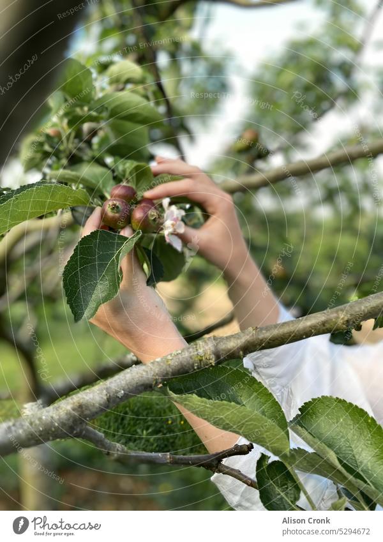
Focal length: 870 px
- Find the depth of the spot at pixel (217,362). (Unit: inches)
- 26.7 in.
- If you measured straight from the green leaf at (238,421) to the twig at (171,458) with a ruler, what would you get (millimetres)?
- 87 mm.
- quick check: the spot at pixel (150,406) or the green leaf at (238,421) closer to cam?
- The green leaf at (238,421).
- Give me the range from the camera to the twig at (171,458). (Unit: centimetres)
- 69.5 cm.
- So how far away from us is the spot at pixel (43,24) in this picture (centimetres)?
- 64.6 cm.
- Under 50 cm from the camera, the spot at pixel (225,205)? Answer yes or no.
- No.
